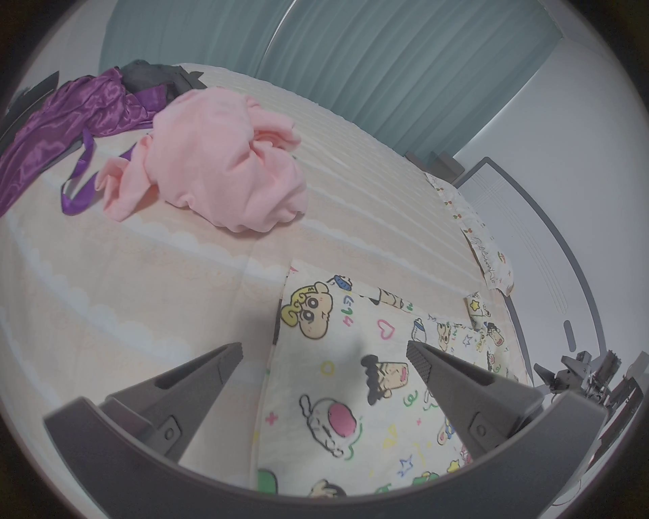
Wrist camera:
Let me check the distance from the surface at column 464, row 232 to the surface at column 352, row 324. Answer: 80cm
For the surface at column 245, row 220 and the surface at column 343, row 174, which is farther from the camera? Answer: The surface at column 343, row 174
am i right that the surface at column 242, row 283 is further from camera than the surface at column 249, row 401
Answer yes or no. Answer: Yes
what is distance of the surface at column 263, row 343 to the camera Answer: 11cm
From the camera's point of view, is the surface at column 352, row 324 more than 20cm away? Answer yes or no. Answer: No
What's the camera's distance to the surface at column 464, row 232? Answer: 64cm
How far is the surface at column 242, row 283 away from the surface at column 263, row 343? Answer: 5cm
